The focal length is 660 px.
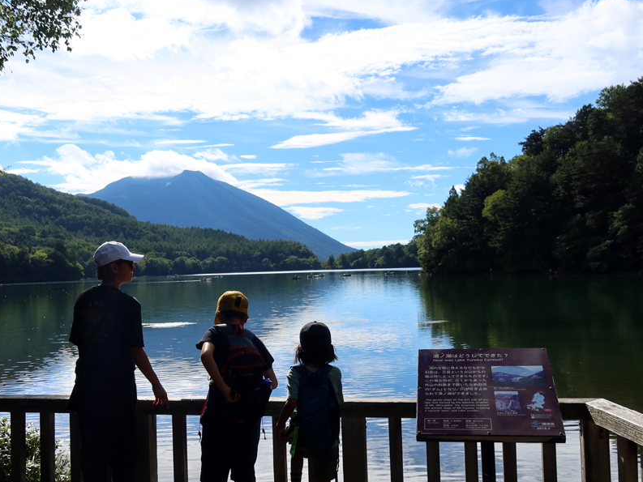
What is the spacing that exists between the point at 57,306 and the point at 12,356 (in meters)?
30.5

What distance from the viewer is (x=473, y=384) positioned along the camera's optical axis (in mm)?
3674

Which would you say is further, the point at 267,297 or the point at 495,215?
the point at 495,215

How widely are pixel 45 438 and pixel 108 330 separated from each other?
107 centimetres

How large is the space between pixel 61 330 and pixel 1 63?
85.5 ft

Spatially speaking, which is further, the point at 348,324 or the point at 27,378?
the point at 348,324

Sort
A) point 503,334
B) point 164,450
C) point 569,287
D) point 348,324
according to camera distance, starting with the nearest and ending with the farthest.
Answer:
point 164,450 → point 503,334 → point 348,324 → point 569,287

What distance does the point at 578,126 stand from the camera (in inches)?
3040

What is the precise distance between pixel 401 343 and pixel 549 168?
5774 cm

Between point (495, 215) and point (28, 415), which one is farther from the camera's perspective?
point (495, 215)

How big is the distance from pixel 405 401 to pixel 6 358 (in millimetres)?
23242

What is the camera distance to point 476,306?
38.5 meters

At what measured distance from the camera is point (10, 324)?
3718 cm

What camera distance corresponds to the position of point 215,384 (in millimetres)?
3817

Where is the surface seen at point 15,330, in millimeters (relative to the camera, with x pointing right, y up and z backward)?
(-16285, -4745, -33870)

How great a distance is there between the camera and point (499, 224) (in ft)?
253

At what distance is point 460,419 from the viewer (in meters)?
3.56

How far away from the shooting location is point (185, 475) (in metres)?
4.34

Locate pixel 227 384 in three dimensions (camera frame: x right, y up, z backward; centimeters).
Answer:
(-56, -85, -386)

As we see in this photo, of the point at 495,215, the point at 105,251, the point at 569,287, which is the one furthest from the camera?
the point at 495,215

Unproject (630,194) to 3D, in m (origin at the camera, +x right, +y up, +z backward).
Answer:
(27.98, 4.27, -62.20)

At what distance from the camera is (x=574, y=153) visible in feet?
237

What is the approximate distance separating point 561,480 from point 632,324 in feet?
62.9
